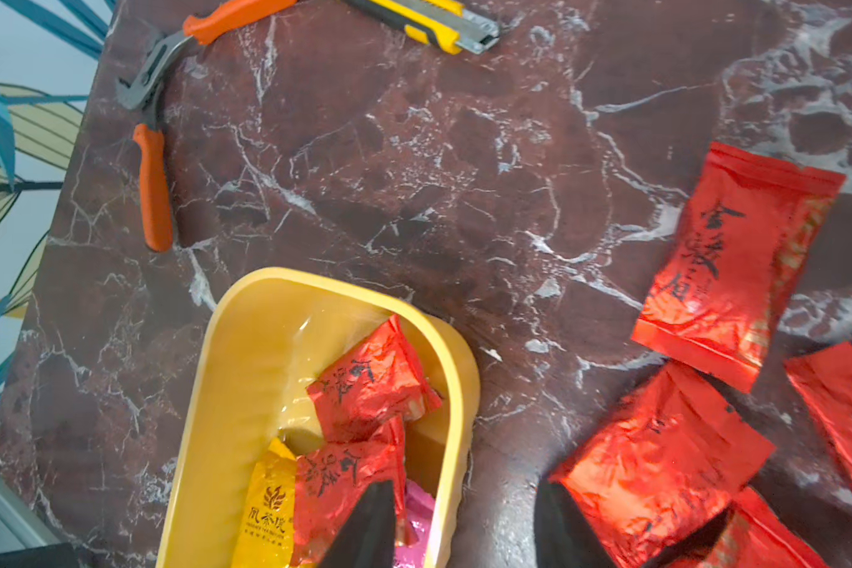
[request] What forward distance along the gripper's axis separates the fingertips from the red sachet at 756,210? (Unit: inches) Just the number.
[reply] 4.7
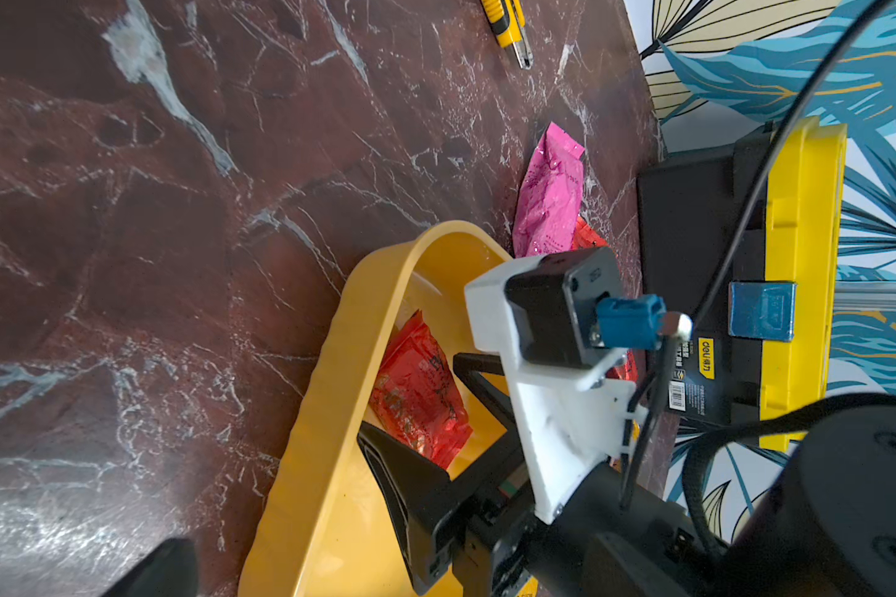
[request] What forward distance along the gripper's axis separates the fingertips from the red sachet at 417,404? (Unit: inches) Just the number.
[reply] 5.5
